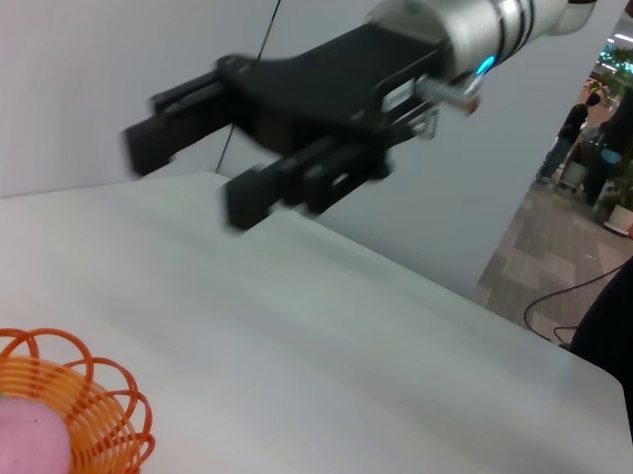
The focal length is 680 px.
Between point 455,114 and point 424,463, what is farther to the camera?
point 455,114

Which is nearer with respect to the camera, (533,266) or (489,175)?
(489,175)

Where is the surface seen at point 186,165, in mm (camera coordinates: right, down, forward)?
(-160, -89, 831)

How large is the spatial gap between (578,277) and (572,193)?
59.48 inches

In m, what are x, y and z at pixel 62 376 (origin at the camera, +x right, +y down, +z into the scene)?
(-0.134, 0.074, 0.359)

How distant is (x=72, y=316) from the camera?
45.4cm

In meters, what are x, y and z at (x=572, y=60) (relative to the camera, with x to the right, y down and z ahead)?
(0.278, -0.193, 0.754)

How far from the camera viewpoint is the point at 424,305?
737 millimetres

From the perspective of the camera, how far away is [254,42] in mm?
831

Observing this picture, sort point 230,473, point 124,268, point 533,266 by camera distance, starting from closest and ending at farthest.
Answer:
point 230,473 → point 124,268 → point 533,266

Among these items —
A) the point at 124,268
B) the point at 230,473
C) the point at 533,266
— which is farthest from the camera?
the point at 533,266

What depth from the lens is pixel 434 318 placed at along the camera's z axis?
710 mm

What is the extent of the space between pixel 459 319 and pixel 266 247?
0.725 feet

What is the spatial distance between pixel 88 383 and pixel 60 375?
0.65 inches

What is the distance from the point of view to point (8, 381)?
1.148 feet

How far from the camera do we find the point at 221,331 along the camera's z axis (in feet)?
1.68

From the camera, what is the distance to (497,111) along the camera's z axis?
0.78m

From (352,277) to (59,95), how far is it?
34.3 centimetres

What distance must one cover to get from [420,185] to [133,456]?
0.59 metres

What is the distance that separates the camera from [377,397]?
1.680 ft

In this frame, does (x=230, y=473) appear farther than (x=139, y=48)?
No

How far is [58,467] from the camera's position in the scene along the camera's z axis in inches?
11.21

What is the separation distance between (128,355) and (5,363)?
0.312 ft
